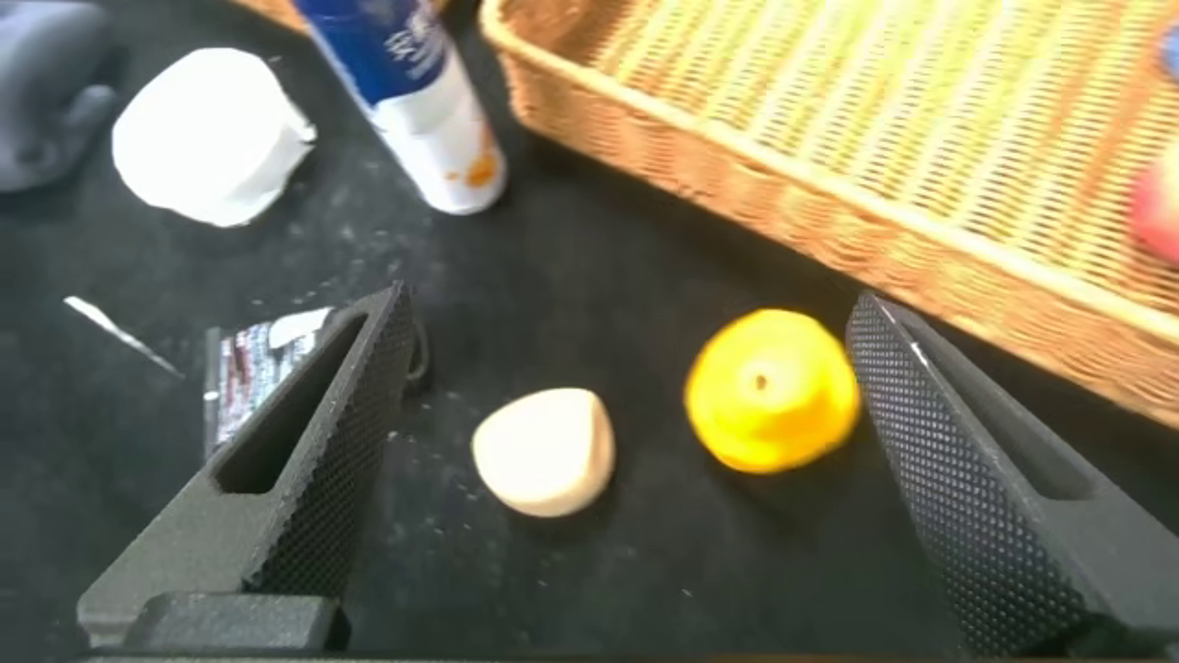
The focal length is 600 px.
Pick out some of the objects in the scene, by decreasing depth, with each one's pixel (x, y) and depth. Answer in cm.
1. white round object: [216, 139], 34.1 cm
2. wicker basket: [971, 162], 30.8 cm
3. white round object: [546, 453], 26.3 cm
4. blue white bottle: [402, 69], 23.8 cm
5. blue object: [387, 48], 22.8 cm
6. yellow round object: [772, 391], 22.0 cm
7. dark gray object: [279, 509], 7.6 cm
8. dark gray object: [1032, 547], 7.3 cm

